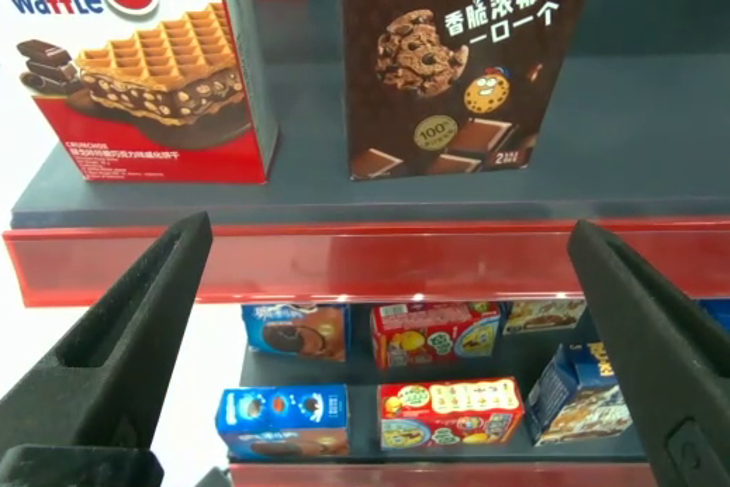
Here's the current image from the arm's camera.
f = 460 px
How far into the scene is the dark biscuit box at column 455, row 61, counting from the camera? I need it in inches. 6.6
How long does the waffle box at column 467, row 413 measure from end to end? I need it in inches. 5.4
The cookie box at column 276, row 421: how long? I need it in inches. 4.9
